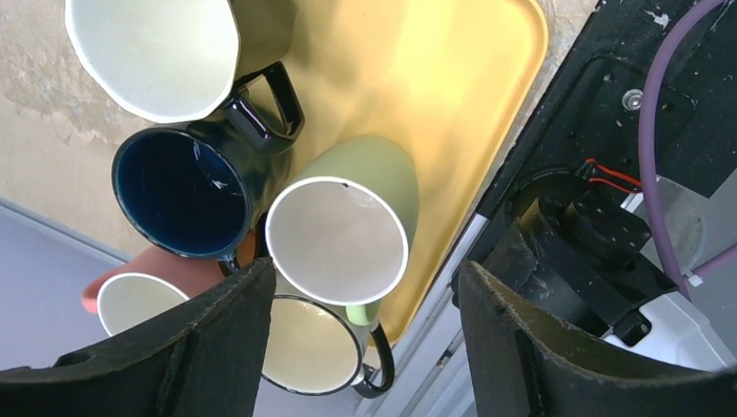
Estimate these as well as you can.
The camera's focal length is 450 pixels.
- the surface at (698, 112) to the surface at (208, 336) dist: 30.0 centimeters
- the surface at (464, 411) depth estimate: 42.3 centimeters
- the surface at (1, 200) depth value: 43.9 centimeters
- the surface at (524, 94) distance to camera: 27.5 centimeters
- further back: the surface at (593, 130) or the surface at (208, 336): the surface at (593, 130)
